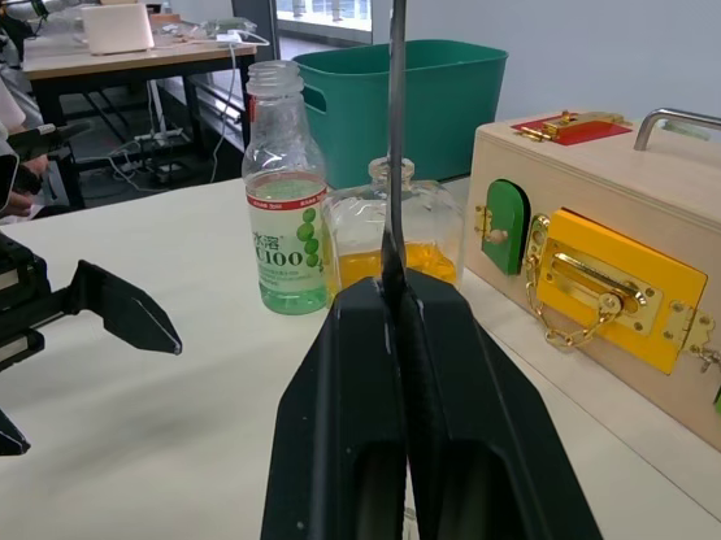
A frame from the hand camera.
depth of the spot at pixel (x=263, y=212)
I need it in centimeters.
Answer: Looks like 38.4 cm.
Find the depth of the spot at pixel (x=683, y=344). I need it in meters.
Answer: That's 0.302 m.
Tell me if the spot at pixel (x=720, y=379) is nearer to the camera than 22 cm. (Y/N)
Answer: N
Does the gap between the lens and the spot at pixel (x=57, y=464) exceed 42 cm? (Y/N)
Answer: N
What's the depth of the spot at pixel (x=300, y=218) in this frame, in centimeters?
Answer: It's about 38.6 cm away.
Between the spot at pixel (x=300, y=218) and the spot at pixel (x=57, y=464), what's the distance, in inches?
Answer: It's about 8.8 in.
